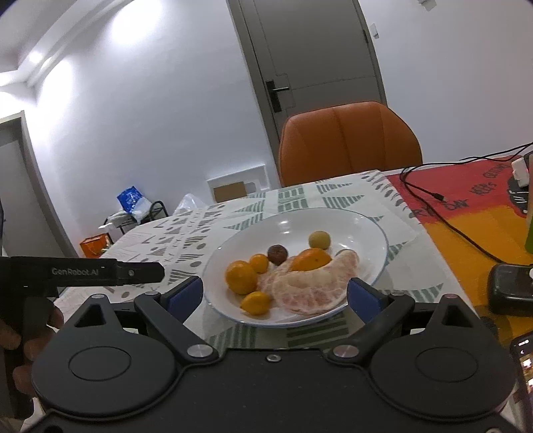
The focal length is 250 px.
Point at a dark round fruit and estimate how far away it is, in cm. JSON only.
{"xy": [277, 253], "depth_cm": 30.1}
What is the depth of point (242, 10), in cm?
127.4
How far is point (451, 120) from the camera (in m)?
0.813
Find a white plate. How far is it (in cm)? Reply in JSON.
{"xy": [293, 221], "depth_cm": 34.9}
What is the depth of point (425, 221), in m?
0.314
